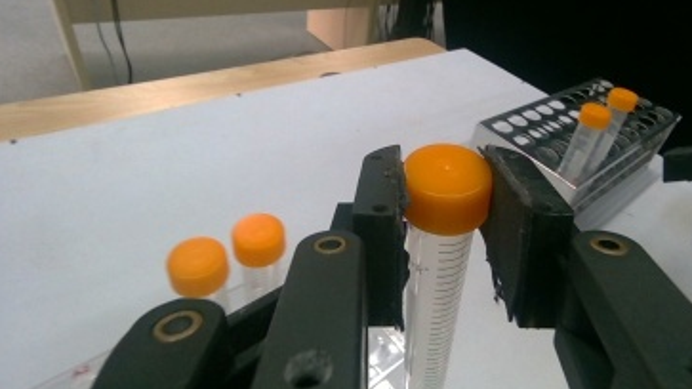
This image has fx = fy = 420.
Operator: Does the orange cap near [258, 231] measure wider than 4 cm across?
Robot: No.
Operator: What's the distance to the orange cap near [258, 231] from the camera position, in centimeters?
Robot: 16.7
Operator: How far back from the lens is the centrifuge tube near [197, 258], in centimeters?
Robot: 15.2
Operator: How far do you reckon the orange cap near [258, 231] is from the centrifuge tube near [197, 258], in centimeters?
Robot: 2.5
